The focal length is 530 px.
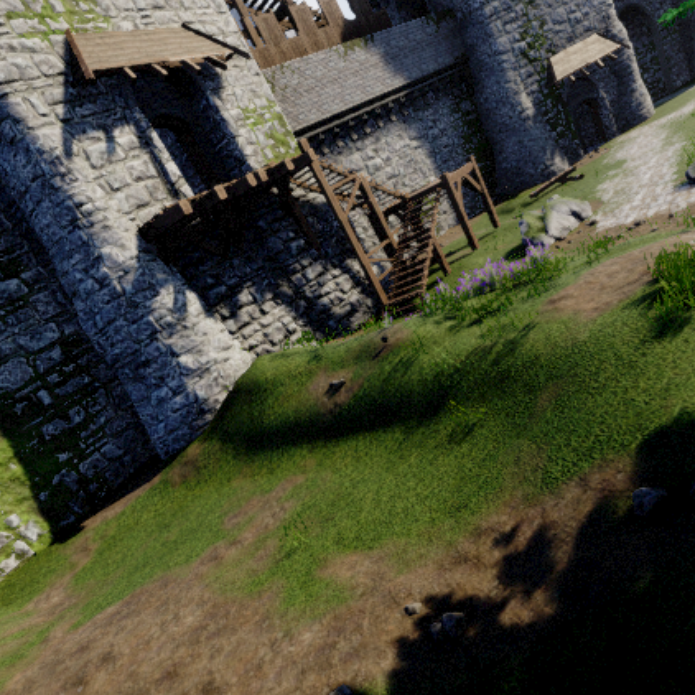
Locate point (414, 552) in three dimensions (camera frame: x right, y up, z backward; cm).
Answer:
(93, -285, -694)

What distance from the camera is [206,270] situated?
17.6 metres

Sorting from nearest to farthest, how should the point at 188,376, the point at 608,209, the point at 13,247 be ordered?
1. the point at 188,376
2. the point at 13,247
3. the point at 608,209

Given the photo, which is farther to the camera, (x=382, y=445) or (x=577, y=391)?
(x=382, y=445)

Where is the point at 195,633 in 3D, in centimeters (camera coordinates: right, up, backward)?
(-227, -431, -765)

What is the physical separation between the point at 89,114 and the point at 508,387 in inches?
531

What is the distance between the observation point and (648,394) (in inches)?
241

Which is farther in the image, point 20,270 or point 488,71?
point 488,71

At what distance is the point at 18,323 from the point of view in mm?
15628

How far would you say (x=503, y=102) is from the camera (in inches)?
1214

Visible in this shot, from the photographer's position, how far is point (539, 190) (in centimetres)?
2729

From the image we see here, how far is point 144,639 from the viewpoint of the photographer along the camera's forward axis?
808cm

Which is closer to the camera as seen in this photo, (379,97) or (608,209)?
(608,209)

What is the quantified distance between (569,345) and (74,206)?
12.6 meters

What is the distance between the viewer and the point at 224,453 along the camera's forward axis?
1410 centimetres

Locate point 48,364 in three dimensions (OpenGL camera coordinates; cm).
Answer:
(-845, -62, -1585)

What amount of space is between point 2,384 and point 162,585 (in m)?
8.37

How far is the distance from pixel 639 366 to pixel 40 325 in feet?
51.4

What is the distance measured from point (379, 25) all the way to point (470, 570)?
29.6m

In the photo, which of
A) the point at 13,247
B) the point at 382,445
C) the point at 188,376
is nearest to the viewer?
the point at 382,445

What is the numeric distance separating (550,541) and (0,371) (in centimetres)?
1496

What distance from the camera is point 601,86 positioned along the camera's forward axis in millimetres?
33299

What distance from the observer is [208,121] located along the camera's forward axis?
1916 centimetres
